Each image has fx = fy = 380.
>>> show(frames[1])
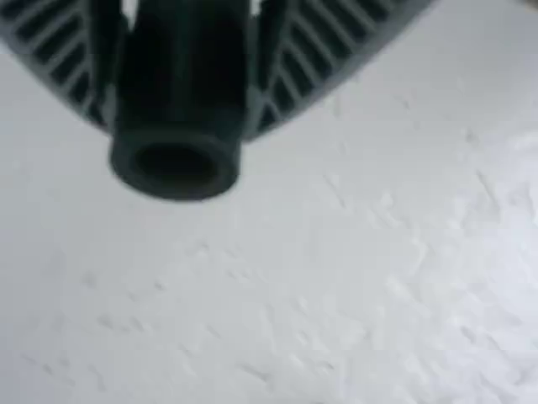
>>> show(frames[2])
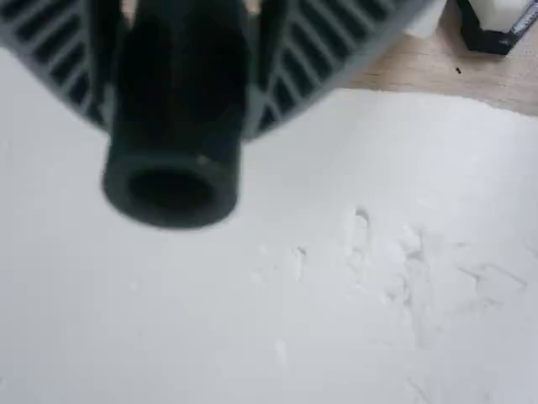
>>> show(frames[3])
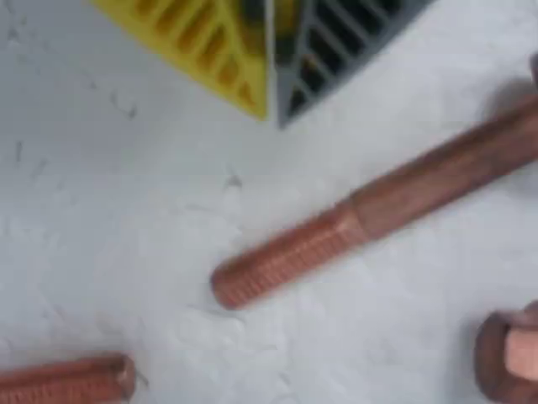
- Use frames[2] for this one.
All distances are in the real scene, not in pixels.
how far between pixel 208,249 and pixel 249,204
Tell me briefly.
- Approximately 39 mm.
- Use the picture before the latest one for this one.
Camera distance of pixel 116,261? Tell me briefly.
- 238 mm.
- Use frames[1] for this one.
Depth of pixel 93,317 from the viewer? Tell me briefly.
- Maybe 255 mm.
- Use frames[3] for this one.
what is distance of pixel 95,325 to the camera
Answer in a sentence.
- The depth is 145 mm.
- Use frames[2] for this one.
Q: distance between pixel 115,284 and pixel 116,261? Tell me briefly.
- About 16 mm, straight-line.
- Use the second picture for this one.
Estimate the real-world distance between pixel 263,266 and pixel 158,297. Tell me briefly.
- About 70 mm.
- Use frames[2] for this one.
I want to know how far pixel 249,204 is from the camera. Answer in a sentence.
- I'd say 236 mm.
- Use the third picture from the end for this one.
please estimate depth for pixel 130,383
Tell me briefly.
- Around 271 mm.
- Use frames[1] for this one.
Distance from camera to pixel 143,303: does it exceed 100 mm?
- Yes.
